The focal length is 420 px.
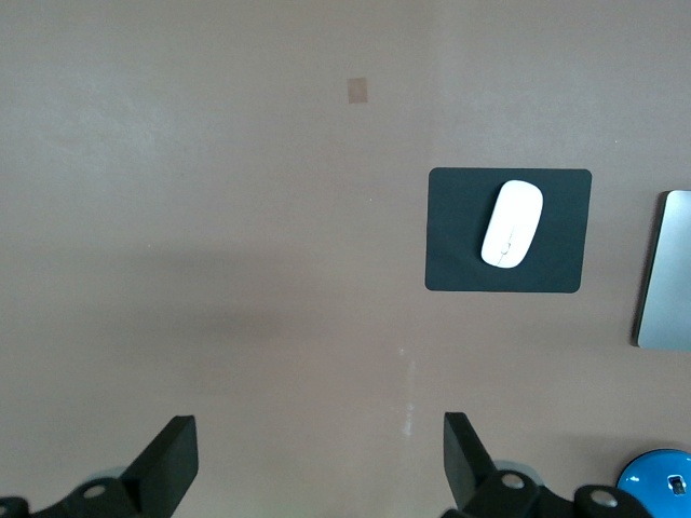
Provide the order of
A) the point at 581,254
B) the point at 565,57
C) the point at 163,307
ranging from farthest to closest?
the point at 163,307 → the point at 581,254 → the point at 565,57

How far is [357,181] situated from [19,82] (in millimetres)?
456

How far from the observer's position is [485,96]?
52.0 centimetres

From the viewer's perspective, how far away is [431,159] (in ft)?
1.76

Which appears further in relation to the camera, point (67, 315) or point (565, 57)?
point (67, 315)

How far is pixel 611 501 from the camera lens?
93 millimetres

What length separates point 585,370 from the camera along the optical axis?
580mm

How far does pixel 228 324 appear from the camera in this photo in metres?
0.59

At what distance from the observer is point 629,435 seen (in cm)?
59.6

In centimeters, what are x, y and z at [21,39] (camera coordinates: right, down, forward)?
(-41.5, -28.4, 52.8)

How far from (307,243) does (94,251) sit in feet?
0.98

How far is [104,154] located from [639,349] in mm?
772

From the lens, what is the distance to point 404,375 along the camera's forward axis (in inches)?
23.29

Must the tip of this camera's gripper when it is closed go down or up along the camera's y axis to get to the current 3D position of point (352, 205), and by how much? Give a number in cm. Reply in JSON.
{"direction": "up", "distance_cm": 13.9}

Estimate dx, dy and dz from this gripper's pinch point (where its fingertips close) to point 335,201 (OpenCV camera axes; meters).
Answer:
(-0.008, -0.144, 0.386)

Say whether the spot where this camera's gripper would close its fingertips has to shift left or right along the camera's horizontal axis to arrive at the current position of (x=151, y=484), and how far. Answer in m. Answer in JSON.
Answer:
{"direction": "left", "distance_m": 0.045}

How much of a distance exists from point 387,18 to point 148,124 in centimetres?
33.1

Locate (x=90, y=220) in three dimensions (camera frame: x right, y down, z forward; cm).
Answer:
(-35.4, -5.9, 56.8)

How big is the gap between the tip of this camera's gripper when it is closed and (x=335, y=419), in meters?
0.47

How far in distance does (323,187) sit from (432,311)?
0.22 meters

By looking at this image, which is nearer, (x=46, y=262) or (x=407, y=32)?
(x=407, y=32)

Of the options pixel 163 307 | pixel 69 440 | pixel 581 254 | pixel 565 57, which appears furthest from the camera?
pixel 69 440

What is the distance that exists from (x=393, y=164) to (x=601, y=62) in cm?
28.0

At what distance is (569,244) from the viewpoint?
0.55 m

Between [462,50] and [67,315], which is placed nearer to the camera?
[462,50]

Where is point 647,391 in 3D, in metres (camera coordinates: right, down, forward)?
(0.419, 0.179, 0.582)

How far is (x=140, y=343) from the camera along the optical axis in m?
0.60
